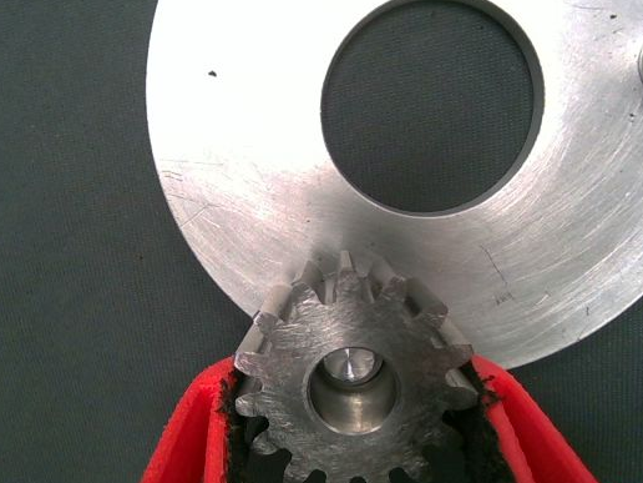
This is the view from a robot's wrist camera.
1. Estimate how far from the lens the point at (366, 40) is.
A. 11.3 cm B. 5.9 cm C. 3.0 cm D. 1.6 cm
A.
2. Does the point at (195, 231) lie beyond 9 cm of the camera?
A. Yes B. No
A.
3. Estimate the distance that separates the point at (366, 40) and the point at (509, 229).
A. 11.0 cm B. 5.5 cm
B.
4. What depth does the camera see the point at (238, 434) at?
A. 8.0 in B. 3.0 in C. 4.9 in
B.
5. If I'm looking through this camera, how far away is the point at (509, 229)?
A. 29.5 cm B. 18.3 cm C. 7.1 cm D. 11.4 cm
D.
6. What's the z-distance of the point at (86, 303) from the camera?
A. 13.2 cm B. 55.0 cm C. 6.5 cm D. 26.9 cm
A.
